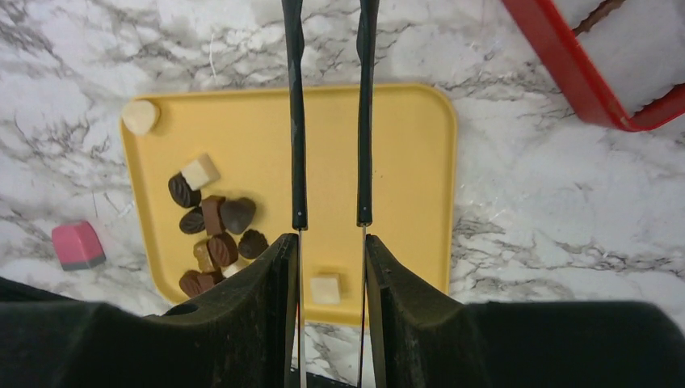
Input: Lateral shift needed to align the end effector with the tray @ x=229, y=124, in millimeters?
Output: 98 left
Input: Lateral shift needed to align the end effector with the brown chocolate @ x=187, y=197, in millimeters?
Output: 145 left
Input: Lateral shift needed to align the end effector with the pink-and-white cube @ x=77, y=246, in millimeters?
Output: 285 left
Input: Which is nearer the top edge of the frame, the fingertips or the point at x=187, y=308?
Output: the fingertips
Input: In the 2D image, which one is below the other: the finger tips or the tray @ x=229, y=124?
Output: the finger tips
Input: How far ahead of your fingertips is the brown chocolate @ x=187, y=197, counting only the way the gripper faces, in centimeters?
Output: 13.2
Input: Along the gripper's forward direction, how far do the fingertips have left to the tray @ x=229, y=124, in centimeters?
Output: 17.1
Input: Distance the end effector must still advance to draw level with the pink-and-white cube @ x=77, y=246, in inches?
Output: 4.7
